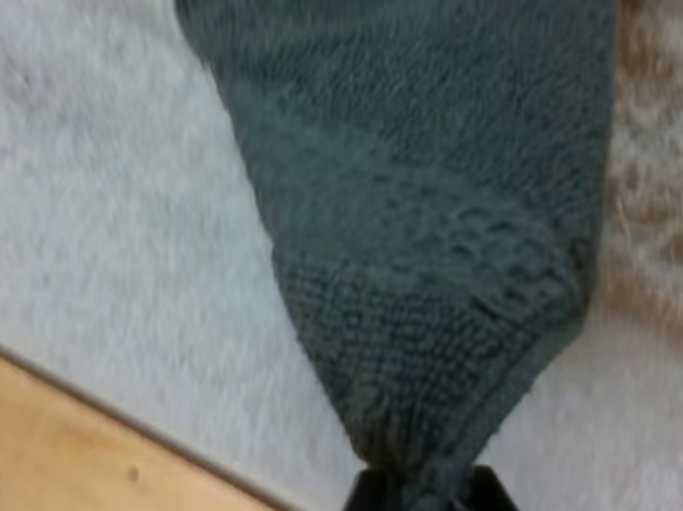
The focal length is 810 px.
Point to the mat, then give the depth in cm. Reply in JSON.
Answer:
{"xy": [76, 149], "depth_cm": 28.8}

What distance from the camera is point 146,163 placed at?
284 millimetres

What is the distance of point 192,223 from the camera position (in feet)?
0.93

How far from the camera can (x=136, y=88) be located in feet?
0.92

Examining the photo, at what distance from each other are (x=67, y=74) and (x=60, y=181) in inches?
1.44

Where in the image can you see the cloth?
(407, 217)

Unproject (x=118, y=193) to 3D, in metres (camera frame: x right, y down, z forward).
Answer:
(-0.077, -0.022, 0.288)

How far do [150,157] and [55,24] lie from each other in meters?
0.05

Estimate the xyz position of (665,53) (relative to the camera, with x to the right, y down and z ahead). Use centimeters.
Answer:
(9.8, -6.1, 24.4)

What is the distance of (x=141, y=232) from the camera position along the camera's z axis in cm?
28.9

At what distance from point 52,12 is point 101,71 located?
25 millimetres

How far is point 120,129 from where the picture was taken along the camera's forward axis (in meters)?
0.28

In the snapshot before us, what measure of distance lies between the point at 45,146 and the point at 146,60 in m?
0.05

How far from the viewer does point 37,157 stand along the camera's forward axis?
0.959 feet

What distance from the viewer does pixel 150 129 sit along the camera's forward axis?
0.28m

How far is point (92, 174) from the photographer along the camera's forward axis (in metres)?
0.29
